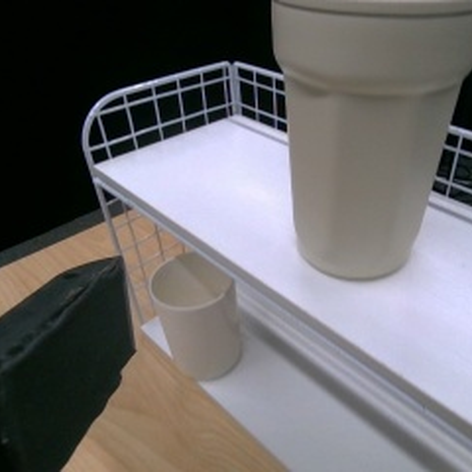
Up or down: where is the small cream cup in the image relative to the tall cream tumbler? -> Down
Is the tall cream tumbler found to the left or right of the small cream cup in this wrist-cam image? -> Right
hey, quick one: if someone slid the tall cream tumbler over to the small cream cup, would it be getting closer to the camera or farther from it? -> Farther
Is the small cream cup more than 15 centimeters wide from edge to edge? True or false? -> False
